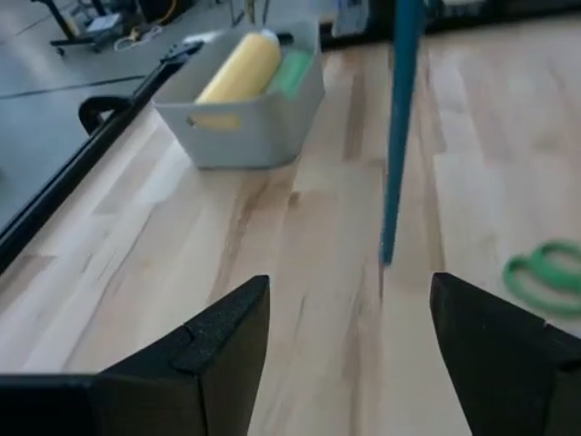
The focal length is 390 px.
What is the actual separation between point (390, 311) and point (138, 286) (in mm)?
208

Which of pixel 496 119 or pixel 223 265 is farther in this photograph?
pixel 496 119

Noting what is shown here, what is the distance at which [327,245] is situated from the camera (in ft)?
1.031

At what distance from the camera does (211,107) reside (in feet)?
1.203

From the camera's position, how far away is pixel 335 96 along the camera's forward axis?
489 millimetres

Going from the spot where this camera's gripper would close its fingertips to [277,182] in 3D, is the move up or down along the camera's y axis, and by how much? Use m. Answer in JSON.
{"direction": "up", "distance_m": 0.055}

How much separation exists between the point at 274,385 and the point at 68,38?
5245mm

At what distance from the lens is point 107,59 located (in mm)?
3933

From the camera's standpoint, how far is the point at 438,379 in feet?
0.716

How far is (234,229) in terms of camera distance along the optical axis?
355 mm

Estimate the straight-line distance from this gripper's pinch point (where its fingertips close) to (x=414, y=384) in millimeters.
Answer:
146

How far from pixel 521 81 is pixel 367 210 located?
25.3 centimetres

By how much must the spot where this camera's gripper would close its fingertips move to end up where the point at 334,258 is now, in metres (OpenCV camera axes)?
(0.017, 0.011, 0.194)

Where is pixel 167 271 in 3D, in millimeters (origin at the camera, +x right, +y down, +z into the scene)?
(-103, 46, 338)

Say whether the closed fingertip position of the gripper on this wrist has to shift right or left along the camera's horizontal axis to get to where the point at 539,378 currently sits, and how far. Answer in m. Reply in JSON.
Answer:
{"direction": "right", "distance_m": 0.023}

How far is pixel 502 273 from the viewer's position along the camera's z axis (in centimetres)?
25.5

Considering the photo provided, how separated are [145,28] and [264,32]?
4631 millimetres

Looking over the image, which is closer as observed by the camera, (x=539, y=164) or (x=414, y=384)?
(x=414, y=384)

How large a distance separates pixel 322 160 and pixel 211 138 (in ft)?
0.372

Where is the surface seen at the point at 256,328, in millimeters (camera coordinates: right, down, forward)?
(-8, 25, 87)

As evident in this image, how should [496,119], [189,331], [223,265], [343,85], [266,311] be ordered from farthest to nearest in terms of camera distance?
[343,85], [496,119], [223,265], [266,311], [189,331]

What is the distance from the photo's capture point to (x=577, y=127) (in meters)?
0.340

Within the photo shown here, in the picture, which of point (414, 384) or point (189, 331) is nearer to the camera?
point (189, 331)

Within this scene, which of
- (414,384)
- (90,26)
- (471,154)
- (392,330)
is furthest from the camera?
(90,26)

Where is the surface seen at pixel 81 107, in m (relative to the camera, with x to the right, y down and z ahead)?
(-0.295, -0.157, 0.574)

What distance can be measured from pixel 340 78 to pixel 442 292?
1.562 ft

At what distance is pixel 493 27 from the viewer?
0.529m
